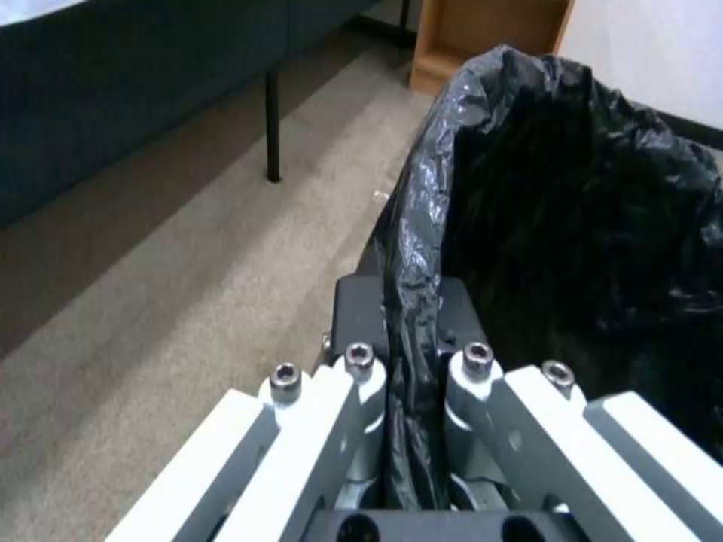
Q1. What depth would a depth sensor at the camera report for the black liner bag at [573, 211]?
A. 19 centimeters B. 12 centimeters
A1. A

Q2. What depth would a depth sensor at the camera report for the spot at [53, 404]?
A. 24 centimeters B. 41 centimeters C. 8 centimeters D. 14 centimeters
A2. B

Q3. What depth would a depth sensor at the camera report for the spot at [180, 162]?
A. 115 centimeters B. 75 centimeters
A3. B

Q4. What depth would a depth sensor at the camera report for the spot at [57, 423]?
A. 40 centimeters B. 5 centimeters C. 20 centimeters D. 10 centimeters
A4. A

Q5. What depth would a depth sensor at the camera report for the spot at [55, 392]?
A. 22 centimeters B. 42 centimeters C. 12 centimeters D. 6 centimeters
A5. B

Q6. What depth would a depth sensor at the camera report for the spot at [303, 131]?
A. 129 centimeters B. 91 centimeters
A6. B

